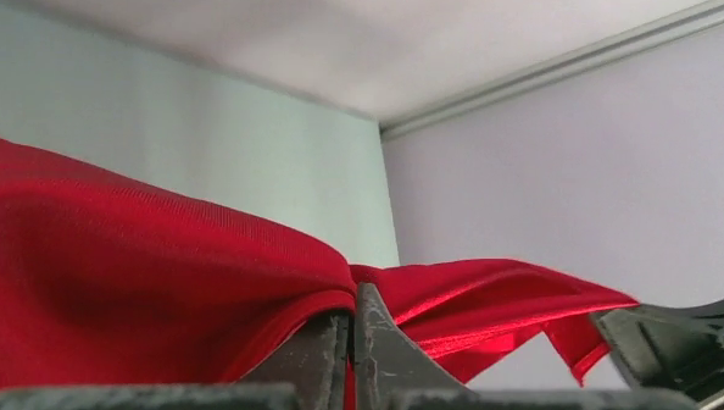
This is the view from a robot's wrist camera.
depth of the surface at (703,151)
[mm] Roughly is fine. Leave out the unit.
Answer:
688
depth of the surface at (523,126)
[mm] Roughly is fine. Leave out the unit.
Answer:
829
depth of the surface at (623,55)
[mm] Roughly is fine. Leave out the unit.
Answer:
750
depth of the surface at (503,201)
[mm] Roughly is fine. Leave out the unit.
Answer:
839
